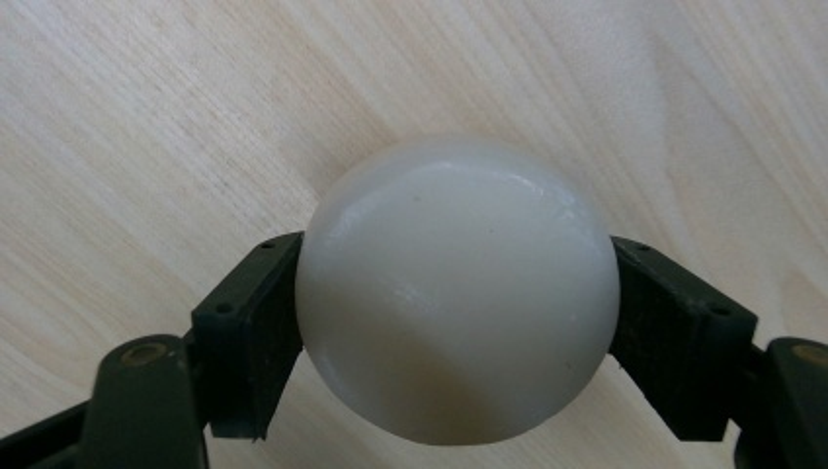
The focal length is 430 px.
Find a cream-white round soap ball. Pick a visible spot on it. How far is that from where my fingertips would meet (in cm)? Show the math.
Where the fingertips would meet: at (446, 258), depth: about 11.2 cm
Cream-white round soap ball: at (457, 270), depth: about 7.6 cm
Ahead = object depth - fingertip depth = 7.6 - 11.2 = -3.6 cm
Right of the fingertips: about -0.1 cm
Down from the fingertips: about 0.0 cm
Straight-line distance = sqrt(ahead^2 + right^2 + down^2) = sqrt((-3.6)^2 + (-0.1)^2 + 0.0^2) = 3.6 cm
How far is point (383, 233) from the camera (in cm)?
7.5
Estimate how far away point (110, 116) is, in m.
0.119
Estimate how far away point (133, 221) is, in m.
0.128
